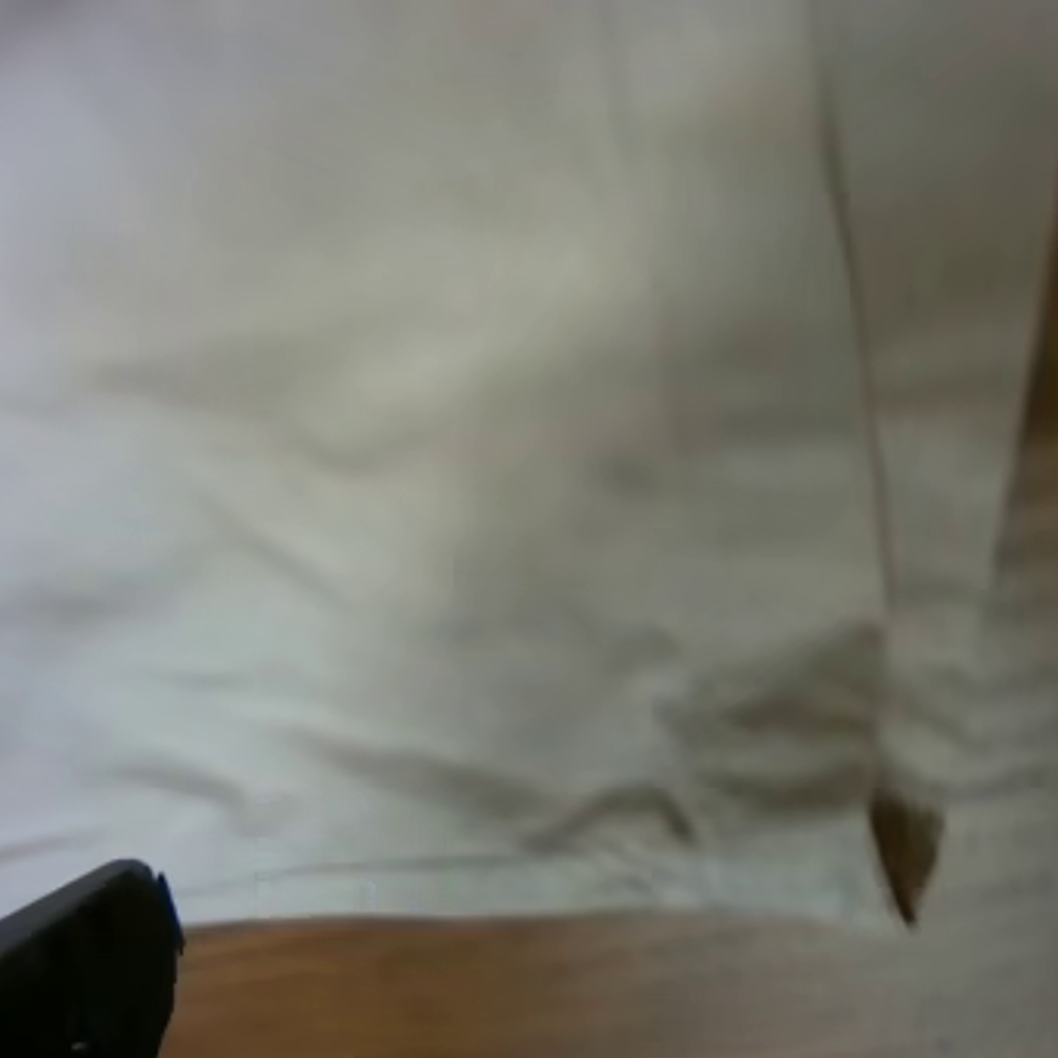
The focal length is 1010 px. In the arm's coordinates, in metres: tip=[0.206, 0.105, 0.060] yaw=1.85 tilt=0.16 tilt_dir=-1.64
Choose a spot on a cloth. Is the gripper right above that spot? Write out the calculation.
Cloth: at (283, 494)
Going straight down, the gripper lands at: (711, 605)
Error right in the image ~ -0.071 m
Error up in the image ~ 0.015 m
Image right, in the arm's axes = (cos(yaw), sin(yaw)) = (cos(1.85), sin(1.85)) = (-0.276, 0.961)
Image up, in the arm's axes = (-sin(yaw), cos(yaw)) = (-0.961, -0.276)
Move = error right * image right + error up * image up = -0.071 * (-0.276, 0.961) + 0.015 * (-0.961, -0.276) = (0.005, -0.072) m
New position = tip + move = (0.206, 0.105) + (0.005, -0.072) = (0.211, 0.033) m
Distance to move = sqrt(0.005**2 + (-0.072)**2) = 0.072 m
Lined up (within 0.02 m)? 0.072 >= 0.02, so no
